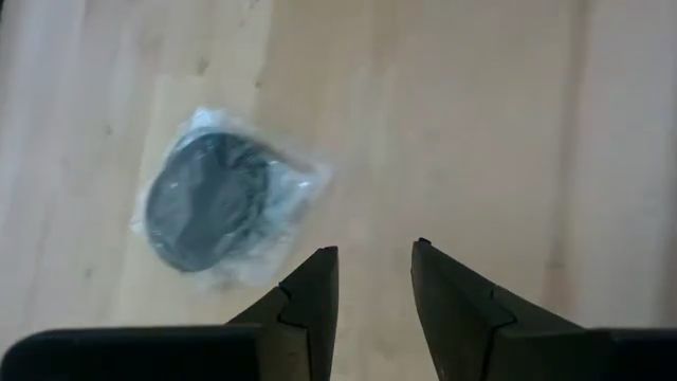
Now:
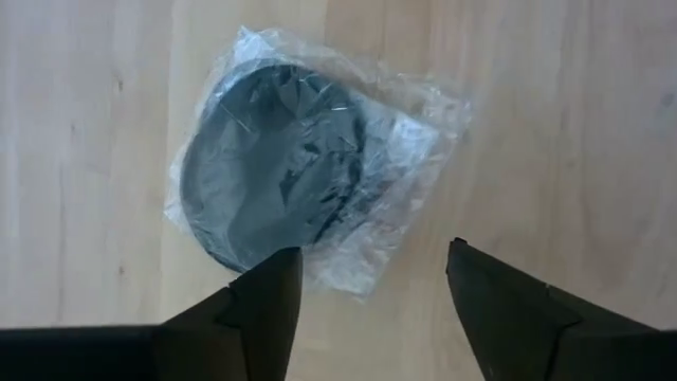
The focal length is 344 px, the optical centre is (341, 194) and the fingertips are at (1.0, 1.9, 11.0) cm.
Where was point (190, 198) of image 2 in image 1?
[151, 216]
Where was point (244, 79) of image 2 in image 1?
[197, 139]
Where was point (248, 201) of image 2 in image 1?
[192, 220]
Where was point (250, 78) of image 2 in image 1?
[199, 141]
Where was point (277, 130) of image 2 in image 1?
[215, 175]
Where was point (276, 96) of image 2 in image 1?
[215, 154]
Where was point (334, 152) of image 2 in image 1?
[249, 190]
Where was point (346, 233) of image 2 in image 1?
[252, 245]
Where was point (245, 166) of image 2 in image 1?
[193, 196]
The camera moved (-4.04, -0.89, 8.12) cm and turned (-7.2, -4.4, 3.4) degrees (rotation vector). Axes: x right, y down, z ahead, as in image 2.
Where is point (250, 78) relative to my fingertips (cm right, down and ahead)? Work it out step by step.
Match in image 1: (199, 141)
Lens distortion: small
With the camera's turn undone = (199, 141) rotated by (7.2, 4.4, -3.4) degrees = (222, 106)
Parallax in x = 222 − 250 = -28 px
Pixels from centre = 222 − 341 = -119 px
Depth = (focal length × move right − pixels from centre × move ahead) / parallax = (344 × (-4.04) − (-119) × 8.12) / (-28) = (-1389.76 − (-966.28)) / (-28) = -423.48 / (-28) = 15.1 cm
Right of the camera = (x − centre x) × depth / focal length = (250 − 341) × 15.1 / 344 = -4.0 cm
Down from the camera = (y − centre y) × depth / focal length = (78 − 194) × 15.1 / 344 = -5.1 cm
Offset = (right, down, depth) − fingertips = (-4.0, -5.1, 15.1) − (1.0, 1.9, 11.0) = (-5.0, -7.0, 4.1) cm
Between the fingers? no
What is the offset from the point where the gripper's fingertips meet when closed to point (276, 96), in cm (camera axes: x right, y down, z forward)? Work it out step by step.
Match in image 1: (215, 154)
Lens distortion: small
With the camera's turn undone = (215, 154) rotated by (7.2, 4.4, -3.4) degrees = (238, 118)
Parallax in x = 238 − 276 = -38 px
Pixels from centre = 238 − 341 = -103 px
Depth = (focal length × move right − pixels from centre × move ahead) / parallax = (344 × (-4.04) − (-103) × 8.12) / (-38) = (-1389.76 − (-836.36)) / (-38) = -553.4 / (-38) = 14.6 cm
Right of the camera = (x − centre x) × depth / focal length = (276 − 341) × 14.6 / 344 = -2.8 cm
Down from the camera = (y − centre y) × depth / focal length = (96 − 194) × 14.6 / 344 = -4.2 cm
Offset = (right, down, depth) − fingertips = (-2.8, -4.2, 14.6) − (1.0, 1.9, 11.0) = (-3.8, -6.1, 3.6) cm
Between the fingers? no
